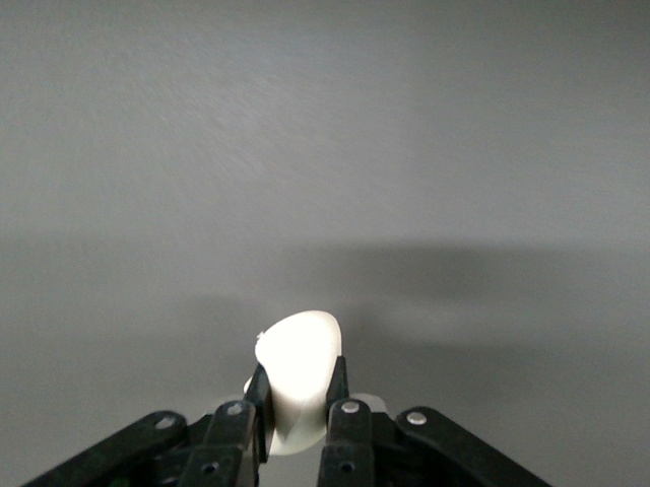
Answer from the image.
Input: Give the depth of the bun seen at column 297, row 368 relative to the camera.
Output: 14.0 centimetres
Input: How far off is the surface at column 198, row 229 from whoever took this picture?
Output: 22.5 centimetres
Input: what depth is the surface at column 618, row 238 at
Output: 21.4 centimetres
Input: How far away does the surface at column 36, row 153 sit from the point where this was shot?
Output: 22.3 centimetres
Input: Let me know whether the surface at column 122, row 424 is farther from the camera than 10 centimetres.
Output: Yes
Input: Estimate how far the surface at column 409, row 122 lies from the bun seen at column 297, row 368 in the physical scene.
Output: 14.2 centimetres
